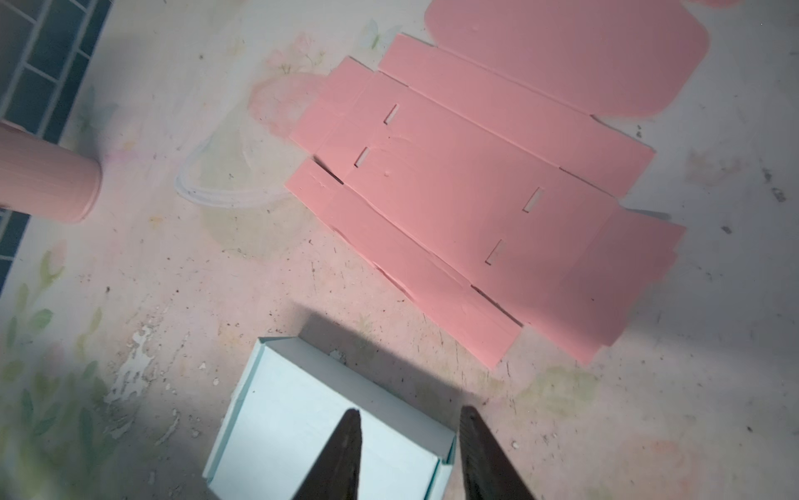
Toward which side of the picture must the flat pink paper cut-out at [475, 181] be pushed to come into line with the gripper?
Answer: Left.
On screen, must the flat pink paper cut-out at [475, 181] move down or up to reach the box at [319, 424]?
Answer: Down.
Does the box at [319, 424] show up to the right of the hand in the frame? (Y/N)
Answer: N.
